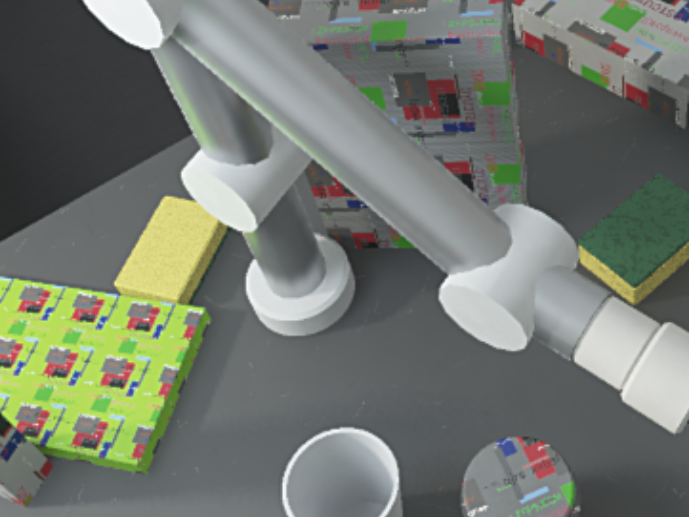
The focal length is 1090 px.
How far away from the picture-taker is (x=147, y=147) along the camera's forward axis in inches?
80.38

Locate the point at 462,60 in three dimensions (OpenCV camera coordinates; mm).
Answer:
(90, -151, 817)

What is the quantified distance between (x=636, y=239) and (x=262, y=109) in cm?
38.9

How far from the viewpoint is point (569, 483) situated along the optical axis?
77.2cm

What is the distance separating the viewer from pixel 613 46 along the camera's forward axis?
3.455 ft

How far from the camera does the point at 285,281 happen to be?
3.176 feet

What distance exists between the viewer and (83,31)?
2272 mm

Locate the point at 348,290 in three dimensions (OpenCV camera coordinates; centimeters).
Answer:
(0.4, 3.0, 100.2)

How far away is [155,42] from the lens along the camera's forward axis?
712 mm

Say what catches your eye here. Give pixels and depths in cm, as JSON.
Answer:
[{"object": "cup", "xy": [348, 498], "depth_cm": 89.2}, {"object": "jar", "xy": [523, 514], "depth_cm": 76.7}, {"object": "box", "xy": [630, 37], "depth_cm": 105.6}]

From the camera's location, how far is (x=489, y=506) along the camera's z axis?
0.776 metres

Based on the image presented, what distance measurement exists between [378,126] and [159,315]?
37.6cm

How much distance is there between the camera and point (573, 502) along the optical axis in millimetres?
766
